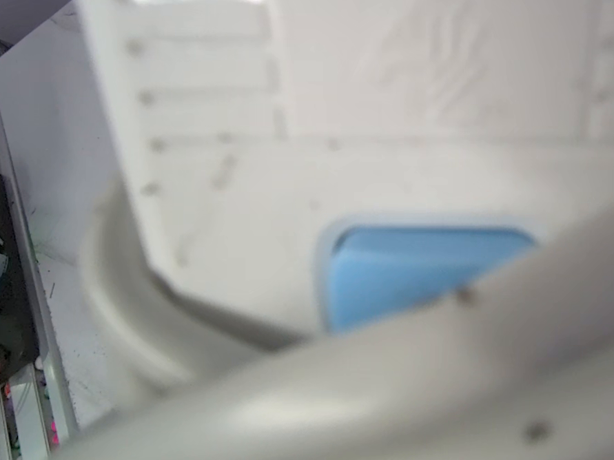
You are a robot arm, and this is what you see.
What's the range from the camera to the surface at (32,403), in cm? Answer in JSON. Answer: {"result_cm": 42.7}
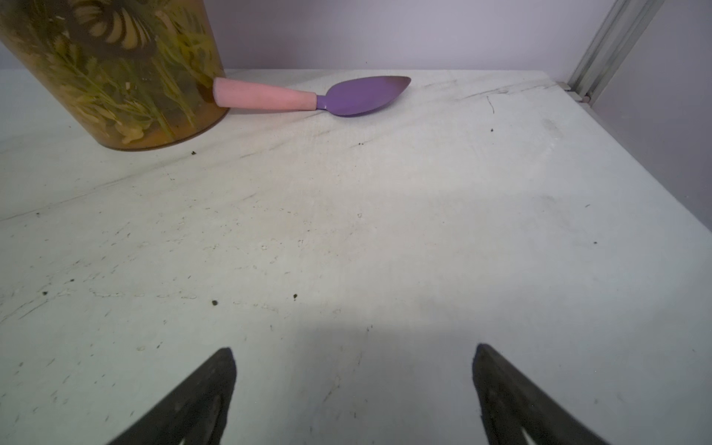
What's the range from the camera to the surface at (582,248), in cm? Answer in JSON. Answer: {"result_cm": 17.9}
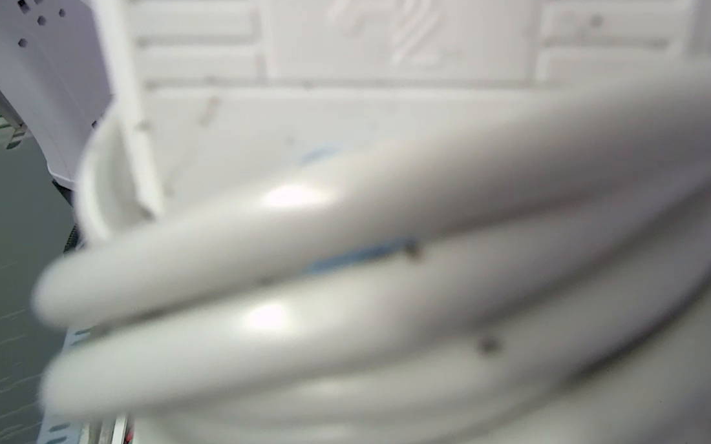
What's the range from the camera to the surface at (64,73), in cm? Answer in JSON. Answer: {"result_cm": 30.9}
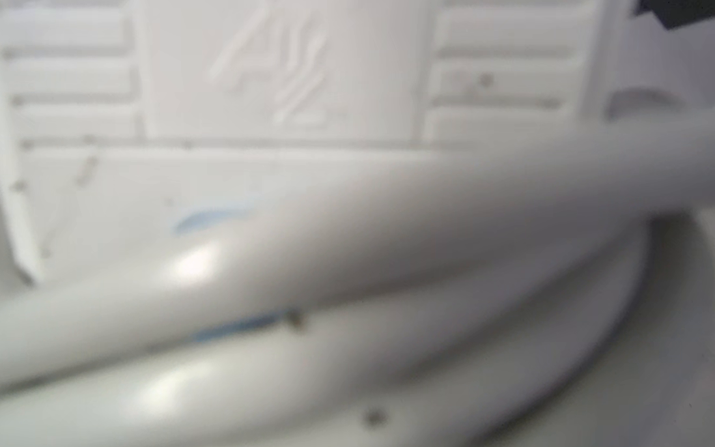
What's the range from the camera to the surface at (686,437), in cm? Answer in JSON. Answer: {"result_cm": 32.5}
